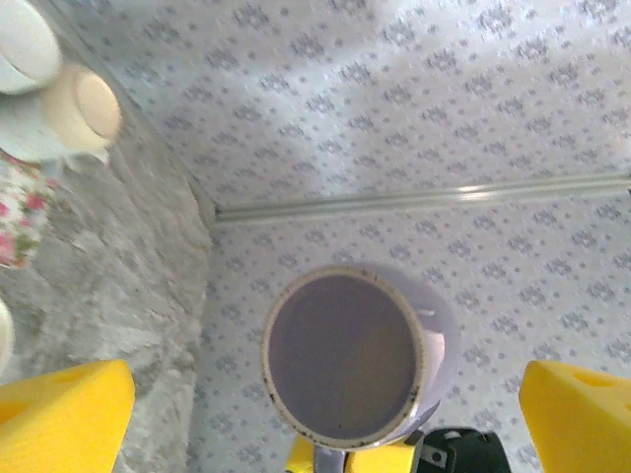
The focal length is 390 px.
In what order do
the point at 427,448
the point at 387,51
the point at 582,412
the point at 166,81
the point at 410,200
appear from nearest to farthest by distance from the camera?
1. the point at 582,412
2. the point at 427,448
3. the point at 387,51
4. the point at 166,81
5. the point at 410,200

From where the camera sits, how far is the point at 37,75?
316 mm

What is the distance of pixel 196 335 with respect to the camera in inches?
30.43

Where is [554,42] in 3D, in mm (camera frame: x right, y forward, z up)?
(338, 552, 280)

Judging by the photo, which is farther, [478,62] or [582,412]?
[478,62]

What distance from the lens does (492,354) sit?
0.76m

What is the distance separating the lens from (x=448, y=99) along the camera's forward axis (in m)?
0.65

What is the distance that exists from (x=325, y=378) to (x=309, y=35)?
51.0cm

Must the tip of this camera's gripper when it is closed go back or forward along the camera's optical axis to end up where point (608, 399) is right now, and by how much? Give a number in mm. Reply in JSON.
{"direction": "back", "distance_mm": 24}

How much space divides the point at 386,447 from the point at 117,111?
0.42 metres

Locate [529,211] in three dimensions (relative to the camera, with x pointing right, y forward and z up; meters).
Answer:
(0.473, 0.868, 0.058)

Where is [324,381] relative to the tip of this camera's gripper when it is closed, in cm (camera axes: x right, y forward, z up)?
(0.1, 6.9, -2.6)

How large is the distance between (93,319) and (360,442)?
0.47 m

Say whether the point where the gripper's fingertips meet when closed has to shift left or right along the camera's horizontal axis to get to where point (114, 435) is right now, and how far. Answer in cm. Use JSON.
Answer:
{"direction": "left", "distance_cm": 4.8}

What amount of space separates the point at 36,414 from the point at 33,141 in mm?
409

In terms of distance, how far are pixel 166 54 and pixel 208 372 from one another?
2.046 ft

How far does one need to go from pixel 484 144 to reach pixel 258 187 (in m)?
0.49

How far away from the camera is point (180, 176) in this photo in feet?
2.50

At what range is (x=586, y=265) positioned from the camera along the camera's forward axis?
31.48 inches

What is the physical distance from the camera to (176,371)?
2.268 feet

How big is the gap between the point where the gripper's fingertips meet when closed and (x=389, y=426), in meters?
0.07

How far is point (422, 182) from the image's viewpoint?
88.5 cm

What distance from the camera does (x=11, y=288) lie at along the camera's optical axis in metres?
0.39

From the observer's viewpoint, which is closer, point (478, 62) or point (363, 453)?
point (363, 453)

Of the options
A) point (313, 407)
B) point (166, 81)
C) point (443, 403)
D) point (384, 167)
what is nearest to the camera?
point (313, 407)

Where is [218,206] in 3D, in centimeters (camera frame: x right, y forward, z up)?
(-25.3, 96.1, 7.6)

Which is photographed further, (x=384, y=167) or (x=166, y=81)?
(x=384, y=167)
